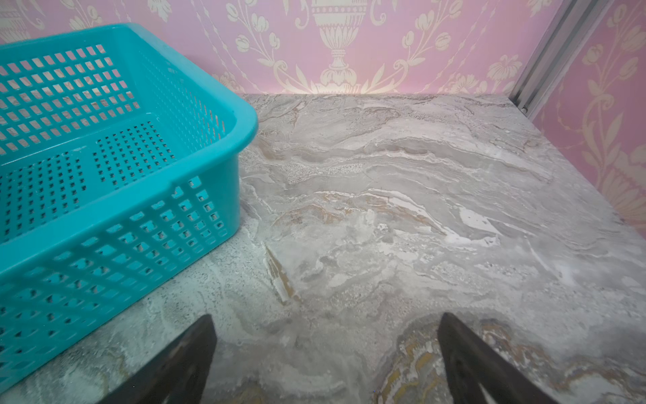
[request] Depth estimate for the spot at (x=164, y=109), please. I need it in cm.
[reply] 29.7 centimetres
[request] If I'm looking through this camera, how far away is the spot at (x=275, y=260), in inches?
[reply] 7.6 inches
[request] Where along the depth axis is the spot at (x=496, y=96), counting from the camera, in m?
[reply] 0.374 metres
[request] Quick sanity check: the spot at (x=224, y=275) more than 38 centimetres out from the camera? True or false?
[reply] false
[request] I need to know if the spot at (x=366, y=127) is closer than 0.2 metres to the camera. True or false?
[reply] false
